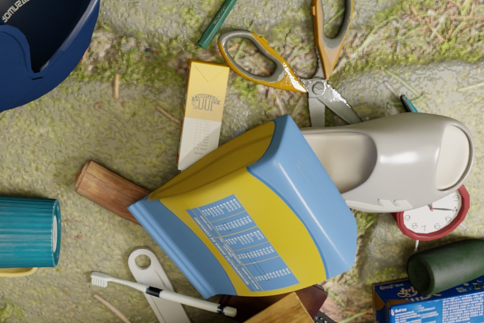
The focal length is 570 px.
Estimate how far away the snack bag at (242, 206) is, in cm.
61.9
